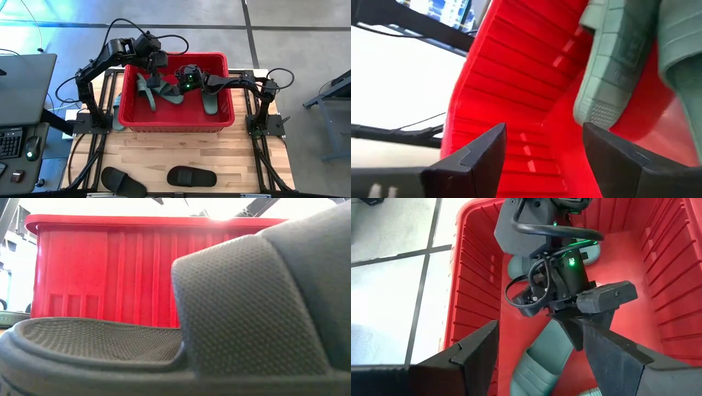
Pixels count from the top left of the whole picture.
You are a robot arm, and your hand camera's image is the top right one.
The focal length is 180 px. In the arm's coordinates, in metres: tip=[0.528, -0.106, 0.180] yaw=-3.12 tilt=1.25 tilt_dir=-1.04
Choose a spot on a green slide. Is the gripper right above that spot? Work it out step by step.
Green slide: at (614, 71)
Going straight down, the gripper lands at: (673, 169)
Gap right in the image: about 0.006 m (as if seen from straight overhead; perspective puts the point's pixel left of the landing spot)
Gap up in the image: about 0.102 m
Image right, in the arm's axes = (cos(yaw), sin(yaw)) = (cos(-3.12), sin(-3.12)) = (-1.000, -0.022)
Image up, in the arm's axes = (-sin(yaw), cos(yaw)) = (0.022, -1.000)
Move = gap right * image right + gap up * image up = 0.006 * (-1.000, -0.022) + 0.102 * (0.022, -1.000) = (-0.004, -0.102) m
New position = tip + move = (0.528, -0.106) + (-0.004, -0.102) = (0.524, -0.208) m
Length of the move = sqrt((-0.004)^2 + (-0.102)^2) = 0.102 m
Lined up (within 0.02 m)? 0.102 >= 0.02, so no
